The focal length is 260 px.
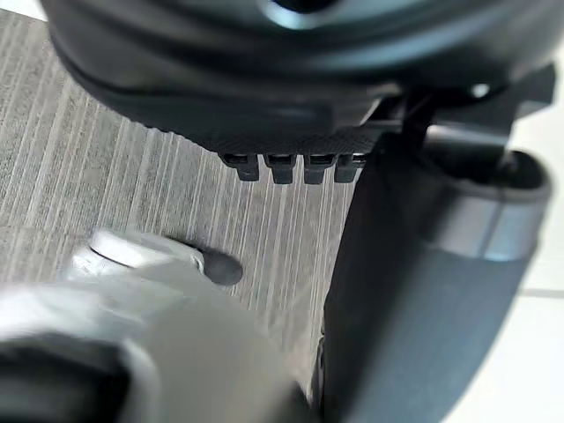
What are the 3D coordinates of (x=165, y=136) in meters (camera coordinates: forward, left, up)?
(0.583, 0.280, 0.195)

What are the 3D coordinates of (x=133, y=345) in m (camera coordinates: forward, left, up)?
(0.120, 0.072, -0.055)

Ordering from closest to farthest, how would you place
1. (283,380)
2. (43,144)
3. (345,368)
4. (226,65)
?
(226,65) < (345,368) < (283,380) < (43,144)

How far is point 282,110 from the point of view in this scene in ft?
0.171

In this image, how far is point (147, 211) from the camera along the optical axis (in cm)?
55.4

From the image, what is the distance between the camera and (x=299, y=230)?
67.2 centimetres

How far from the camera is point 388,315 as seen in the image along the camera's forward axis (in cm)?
5.3

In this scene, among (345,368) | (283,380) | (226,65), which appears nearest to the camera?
(226,65)

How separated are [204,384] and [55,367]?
7.8 cm

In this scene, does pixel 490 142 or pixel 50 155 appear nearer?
pixel 490 142

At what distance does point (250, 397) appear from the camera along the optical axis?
98 mm

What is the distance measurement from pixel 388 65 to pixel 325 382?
7.8 cm

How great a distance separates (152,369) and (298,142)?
0.115 m

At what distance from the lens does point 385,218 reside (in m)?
0.053

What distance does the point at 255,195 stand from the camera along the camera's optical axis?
64.0cm

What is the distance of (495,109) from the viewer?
0.048 m

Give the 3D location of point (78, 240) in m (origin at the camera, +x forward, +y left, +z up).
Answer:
(0.507, 0.409, -0.030)

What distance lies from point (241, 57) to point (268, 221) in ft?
1.979

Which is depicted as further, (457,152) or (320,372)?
(320,372)

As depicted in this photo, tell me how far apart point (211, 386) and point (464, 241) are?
14.3 centimetres

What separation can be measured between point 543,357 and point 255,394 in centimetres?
45.9

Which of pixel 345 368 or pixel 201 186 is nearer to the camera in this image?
pixel 345 368

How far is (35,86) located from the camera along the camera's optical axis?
504 mm
